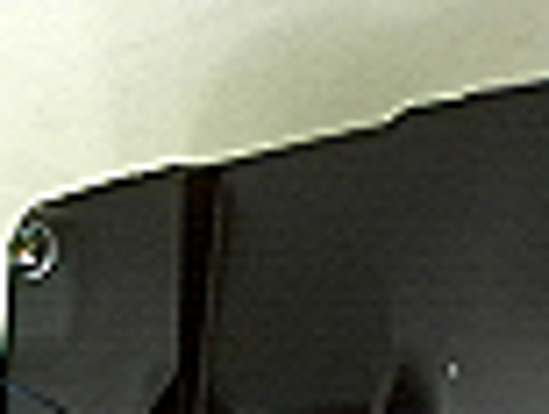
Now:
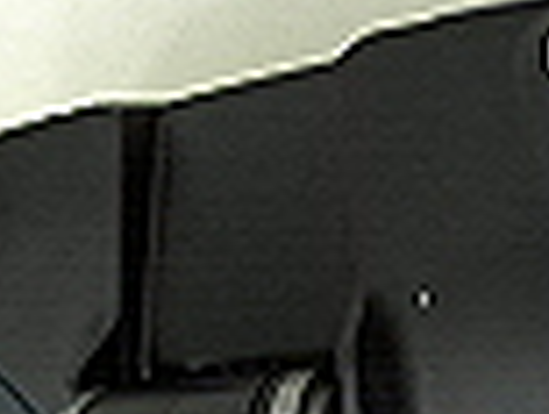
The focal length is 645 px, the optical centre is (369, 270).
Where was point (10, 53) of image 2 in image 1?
[96, 97]
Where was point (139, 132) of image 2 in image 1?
[201, 190]
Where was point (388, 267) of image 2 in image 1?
[420, 339]
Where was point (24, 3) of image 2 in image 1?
[109, 51]
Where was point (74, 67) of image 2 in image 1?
[152, 111]
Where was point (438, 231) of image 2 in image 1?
[468, 307]
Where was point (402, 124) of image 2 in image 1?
[437, 201]
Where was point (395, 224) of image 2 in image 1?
[428, 298]
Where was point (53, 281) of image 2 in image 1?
[122, 332]
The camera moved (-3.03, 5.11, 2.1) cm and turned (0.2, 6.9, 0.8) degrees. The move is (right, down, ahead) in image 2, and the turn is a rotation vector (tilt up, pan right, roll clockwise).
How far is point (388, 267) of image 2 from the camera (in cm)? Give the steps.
Match in image 1: (420, 339)
Lens distortion: small
Without the rotation = (420, 339) rotated by (-0.2, -6.9, -0.8) degrees = (343, 341)
Parallax in y = 341 - 267 = 74 px
Pixels from centre = 341 - 270 = 71 px
Depth = (focal length * move down - pixels from centre * move ahead) / parallax = (645 * 5.11 - 71 * 2.1) / 74 = (3295.95 - 149.1) / 74 = 3146.85 / 74 = 42.5 cm
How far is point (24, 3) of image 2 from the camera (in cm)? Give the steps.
Match in image 1: (109, 51)
Lens distortion: small
Without the rotation = (109, 51) rotated by (-0.2, -6.9, -0.8) degrees = (11, 45)
Parallax in y = 45 - 3 = 42 px
Pixels from centre = 45 - 270 = -225 px
Depth = (focal length * move down - pixels from centre * move ahead) / parallax = (645 * 5.11 - (-225) * 2.1) / 42 = (3295.95 - (-472.5)) / 42 = 3768.45 / 42 = 89.7 cm
